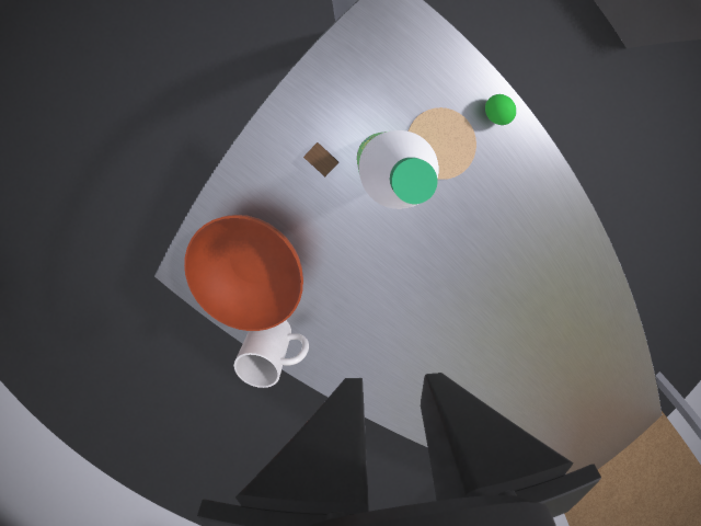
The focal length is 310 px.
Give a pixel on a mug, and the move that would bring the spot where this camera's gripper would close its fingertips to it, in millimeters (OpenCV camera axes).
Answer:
(271, 350), offset (-126, 74, 304)

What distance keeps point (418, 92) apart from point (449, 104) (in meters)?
0.044

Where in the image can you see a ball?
(501, 110)

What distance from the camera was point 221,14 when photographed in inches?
31.53

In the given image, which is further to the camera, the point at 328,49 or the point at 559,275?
the point at 559,275

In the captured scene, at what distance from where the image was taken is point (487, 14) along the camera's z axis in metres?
0.795

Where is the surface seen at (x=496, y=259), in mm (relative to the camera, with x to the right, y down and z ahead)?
(228, -6, 446)

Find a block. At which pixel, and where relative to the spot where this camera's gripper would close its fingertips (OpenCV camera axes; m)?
[321,159], offset (-0.052, -0.178, 0.269)

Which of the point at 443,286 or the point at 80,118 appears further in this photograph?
the point at 80,118

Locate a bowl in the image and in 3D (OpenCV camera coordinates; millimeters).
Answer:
(243, 273), at (-163, 16, 453)

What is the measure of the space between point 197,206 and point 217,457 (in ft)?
7.149

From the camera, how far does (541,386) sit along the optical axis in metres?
0.567

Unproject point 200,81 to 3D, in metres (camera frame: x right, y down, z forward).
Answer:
(-0.546, -0.662, 0.905)

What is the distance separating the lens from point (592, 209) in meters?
0.409

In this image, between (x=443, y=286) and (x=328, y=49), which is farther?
(x=443, y=286)

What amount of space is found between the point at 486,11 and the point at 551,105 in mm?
438

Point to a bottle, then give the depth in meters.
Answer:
(405,174), 0.188 meters

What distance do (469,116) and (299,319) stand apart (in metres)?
0.396

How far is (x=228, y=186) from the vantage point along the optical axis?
404 mm

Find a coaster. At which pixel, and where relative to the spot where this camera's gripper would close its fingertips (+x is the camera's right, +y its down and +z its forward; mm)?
(447, 139), offset (113, -210, 268)

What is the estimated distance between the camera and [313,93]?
0.356 m

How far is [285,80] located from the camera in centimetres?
34.8

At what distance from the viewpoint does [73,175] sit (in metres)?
1.015
